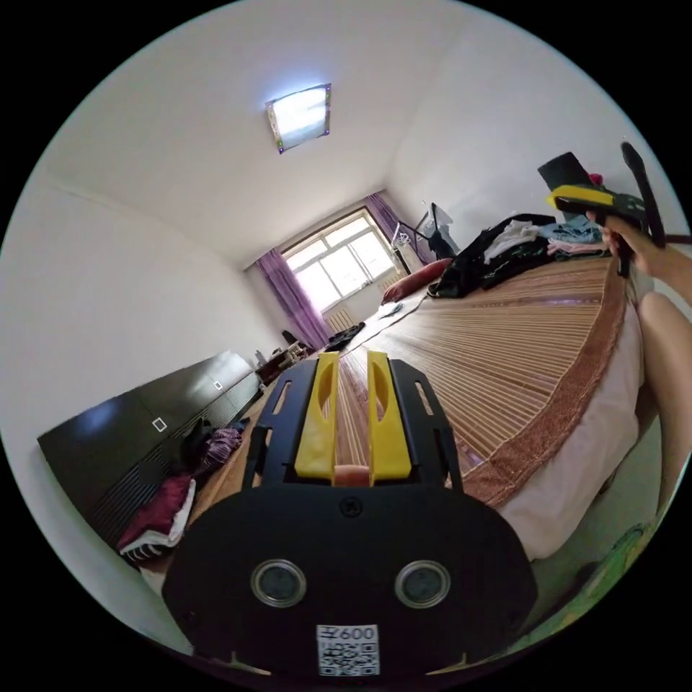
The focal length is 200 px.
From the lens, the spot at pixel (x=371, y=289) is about 4.34 m away.
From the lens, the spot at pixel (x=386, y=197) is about 3.81 m away.
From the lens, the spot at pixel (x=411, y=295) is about 1.63 m away.
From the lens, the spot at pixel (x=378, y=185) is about 3.53 m away.
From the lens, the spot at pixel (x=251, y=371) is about 2.31 m away.
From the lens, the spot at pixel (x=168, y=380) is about 1.13 m away.
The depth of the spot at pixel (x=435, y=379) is 0.48 m.
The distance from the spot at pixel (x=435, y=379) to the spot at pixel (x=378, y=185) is 4.84 m.
